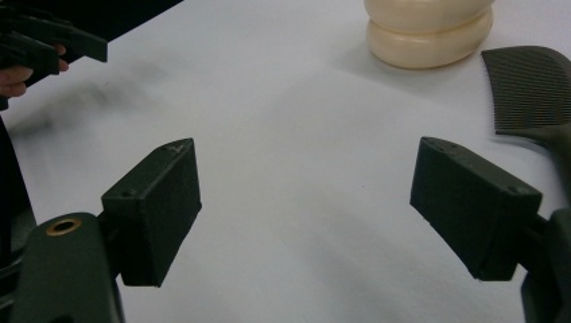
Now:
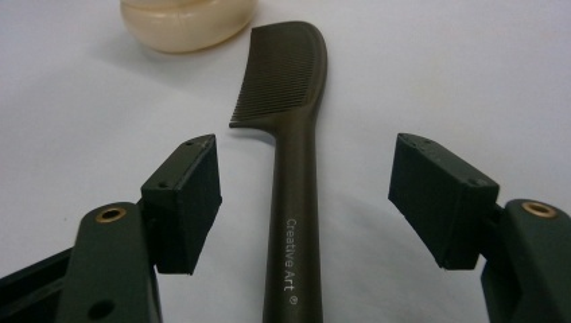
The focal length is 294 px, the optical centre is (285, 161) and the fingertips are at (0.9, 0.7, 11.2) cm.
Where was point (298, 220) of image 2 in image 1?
out of view
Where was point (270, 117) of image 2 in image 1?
[540, 129]
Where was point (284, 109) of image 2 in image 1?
[552, 123]
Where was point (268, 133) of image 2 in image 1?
[535, 142]
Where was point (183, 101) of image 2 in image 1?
[433, 109]
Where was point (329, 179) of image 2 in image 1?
out of view
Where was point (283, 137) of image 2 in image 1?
[563, 148]
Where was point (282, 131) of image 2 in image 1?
[559, 141]
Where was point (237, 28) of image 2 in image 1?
[471, 51]
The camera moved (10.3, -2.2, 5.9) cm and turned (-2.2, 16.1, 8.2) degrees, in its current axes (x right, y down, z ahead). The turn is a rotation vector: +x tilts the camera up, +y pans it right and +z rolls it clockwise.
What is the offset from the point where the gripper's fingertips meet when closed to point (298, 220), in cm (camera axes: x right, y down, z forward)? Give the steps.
Same point in image 1: out of view, so can't triangulate
Estimated depth ≈ 10.8 cm
Right of the camera = (x − centre x) × depth ÷ focal length = (298 − 285) × 10.8 ÷ 294 = 0.5 cm
Down from the camera = (y − centre y) × depth ÷ focal length = (220 − 161) × 10.8 ÷ 294 = 2.2 cm
Offset = (right, down, depth) − fingertips = (0.5, 2.2, 10.8) − (0.9, 0.7, 11.2) = (-0.4, 1.5, -0.4) cm
Is that point where the fingertips would close? maybe
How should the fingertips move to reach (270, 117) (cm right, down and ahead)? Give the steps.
Same point in image 1: (540, 129)
Lens distortion: small
With the camera's turn undone = (540, 129) rotated by (2.2, -16.1, -8.2) degrees = (416, 99)
Disparity in x = 416 − 270 = 146 px
Pixels from centre = 416 − 285 = 131 px
Depth = (focal length × move right − pixels from centre × move ahead) ÷ disparity = (294 × 10.3 − 131 × 5.9) ÷ 146 = (3028.2 − 772.9) ÷ 146 = 2255.3 ÷ 146 = 15.4 cm
Right of the camera = (x − centre x) × depth ÷ focal length = (270 − 285) × 15.4 ÷ 294 = -0.8 cm
Down from the camera = (y − centre y) × depth ÷ focal length = (117 − 161) × 15.4 ÷ 294 = -2.3 cm
Offset = (right, down, depth) − fingertips = (-0.8, -2.3, 15.4) − (0.9, 0.7, 11.2) = (-1.7, -3.0, 4.2) cm
Is that point where the fingertips would close? no
